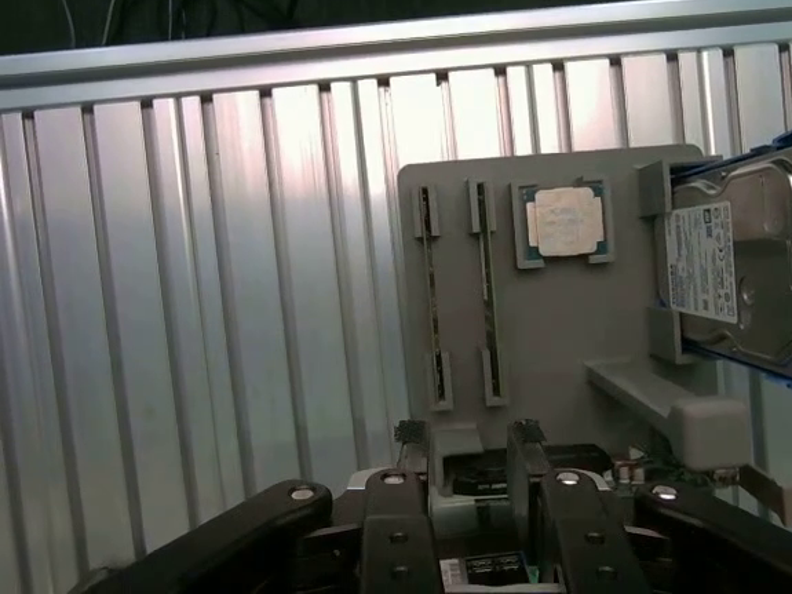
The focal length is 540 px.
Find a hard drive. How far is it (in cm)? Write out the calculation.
Location: (761, 287)
Opposite edges: (754, 154), (763, 369)
Size in the image = sqrt((763 - 754)^2 + (369 - 154)^2) = 215 px
True size: about 10.2 cm
Depth = focal length * true size / size in the image = 540 * 10.2 / 215 = 25.6 cm
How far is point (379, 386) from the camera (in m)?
0.37
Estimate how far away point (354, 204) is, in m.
0.37
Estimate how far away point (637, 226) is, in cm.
36.5
